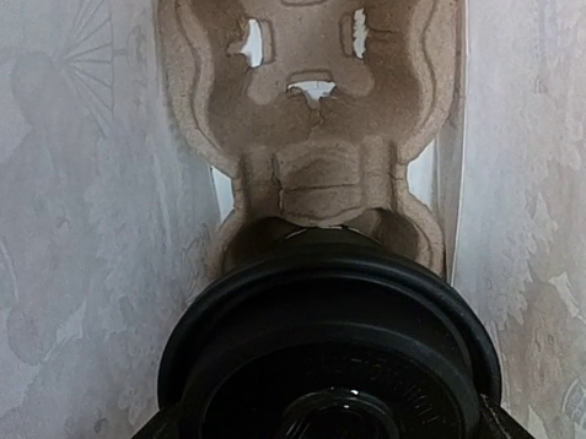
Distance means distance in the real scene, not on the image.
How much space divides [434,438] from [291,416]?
3.1cm

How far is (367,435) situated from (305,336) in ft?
0.091

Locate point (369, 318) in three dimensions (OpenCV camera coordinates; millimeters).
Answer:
(14, 19, 78)

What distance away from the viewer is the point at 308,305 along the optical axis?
8.2 cm

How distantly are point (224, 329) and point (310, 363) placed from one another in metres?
0.019

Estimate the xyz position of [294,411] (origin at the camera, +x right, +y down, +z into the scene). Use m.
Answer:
(0.000, 0.039, 0.080)

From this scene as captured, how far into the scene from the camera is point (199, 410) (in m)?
0.081

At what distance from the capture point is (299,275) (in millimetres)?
88

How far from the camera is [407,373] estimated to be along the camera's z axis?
0.077 meters

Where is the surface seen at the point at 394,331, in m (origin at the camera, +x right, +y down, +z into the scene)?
(0.019, 0.021, 0.076)

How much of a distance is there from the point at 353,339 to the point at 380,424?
0.022 meters

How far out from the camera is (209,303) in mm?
90

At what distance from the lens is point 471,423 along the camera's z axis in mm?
77

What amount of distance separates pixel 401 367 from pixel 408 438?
1.9 cm

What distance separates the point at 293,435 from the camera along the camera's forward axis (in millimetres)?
81

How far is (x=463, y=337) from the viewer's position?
9.0 cm

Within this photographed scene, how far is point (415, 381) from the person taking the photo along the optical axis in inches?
3.04
